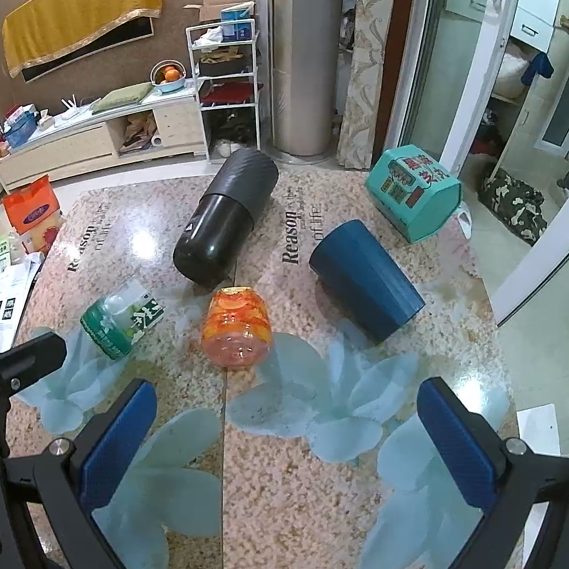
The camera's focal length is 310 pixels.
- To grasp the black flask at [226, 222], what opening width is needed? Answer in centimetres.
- 7.0 cm
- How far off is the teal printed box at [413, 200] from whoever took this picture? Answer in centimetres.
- 33.2 cm
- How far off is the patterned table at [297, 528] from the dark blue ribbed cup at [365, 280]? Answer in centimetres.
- 24.6 cm
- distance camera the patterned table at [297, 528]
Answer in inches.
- 8.7 in
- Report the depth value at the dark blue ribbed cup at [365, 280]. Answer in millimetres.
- 293 mm
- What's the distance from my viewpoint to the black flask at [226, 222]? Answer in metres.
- 0.325 m
